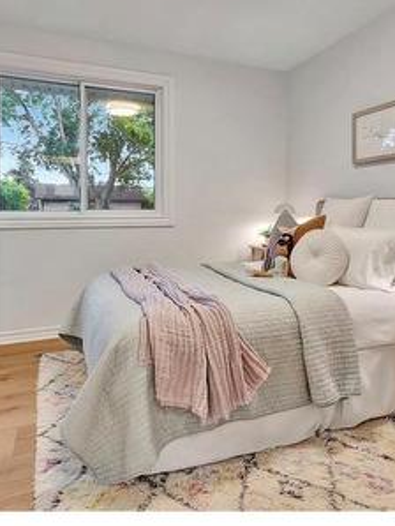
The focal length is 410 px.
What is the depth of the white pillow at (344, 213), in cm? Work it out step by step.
Edge pixels: (322, 211), (368, 211)
Physical size ≈ 33.8 cm
Size in the image = 368 - 322 = 46 px
Depth = focal length × physical size / size in the image = 410 × 33.8 / 46 = 301.3 cm
